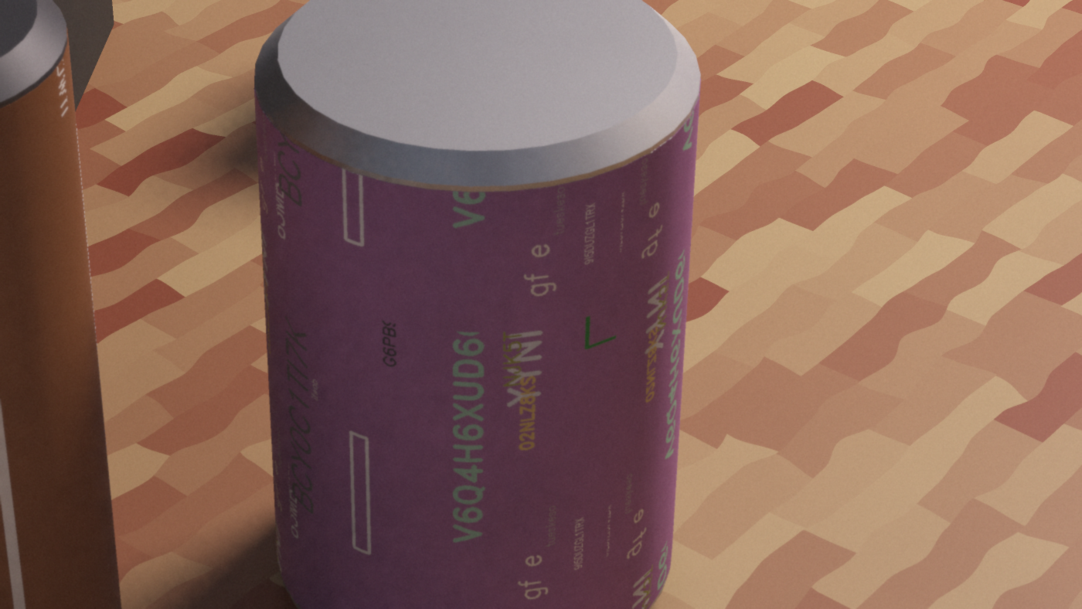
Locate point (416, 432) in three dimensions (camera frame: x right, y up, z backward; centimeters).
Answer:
(-2.0, -2.1, -43.3)

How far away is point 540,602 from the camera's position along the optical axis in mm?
455

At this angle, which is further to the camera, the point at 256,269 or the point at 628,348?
the point at 256,269

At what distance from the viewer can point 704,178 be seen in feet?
2.004

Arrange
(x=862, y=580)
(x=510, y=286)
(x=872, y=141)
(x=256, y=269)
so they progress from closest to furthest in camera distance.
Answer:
1. (x=510, y=286)
2. (x=862, y=580)
3. (x=256, y=269)
4. (x=872, y=141)

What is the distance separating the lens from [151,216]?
59.3 cm

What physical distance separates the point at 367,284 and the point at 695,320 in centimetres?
15.5

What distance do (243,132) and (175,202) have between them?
0.034m

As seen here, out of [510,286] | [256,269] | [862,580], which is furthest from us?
[256,269]

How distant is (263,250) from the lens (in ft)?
1.466

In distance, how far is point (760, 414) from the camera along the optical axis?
21.08 inches

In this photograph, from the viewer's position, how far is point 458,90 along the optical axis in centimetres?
42.2

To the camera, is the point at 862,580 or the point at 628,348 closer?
the point at 628,348

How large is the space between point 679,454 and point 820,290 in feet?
0.223

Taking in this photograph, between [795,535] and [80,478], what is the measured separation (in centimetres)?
14.8

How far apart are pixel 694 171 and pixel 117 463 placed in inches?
5.73

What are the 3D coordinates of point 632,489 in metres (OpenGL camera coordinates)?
(0.016, -0.032, -0.454)

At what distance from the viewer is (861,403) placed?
539 millimetres

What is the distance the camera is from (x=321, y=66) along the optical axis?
1.401 feet

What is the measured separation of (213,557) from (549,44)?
12.6cm

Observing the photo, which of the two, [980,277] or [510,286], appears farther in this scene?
[980,277]

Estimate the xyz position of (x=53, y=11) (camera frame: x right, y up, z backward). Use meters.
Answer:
(-0.073, 0.044, -0.395)

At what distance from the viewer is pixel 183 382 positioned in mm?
541
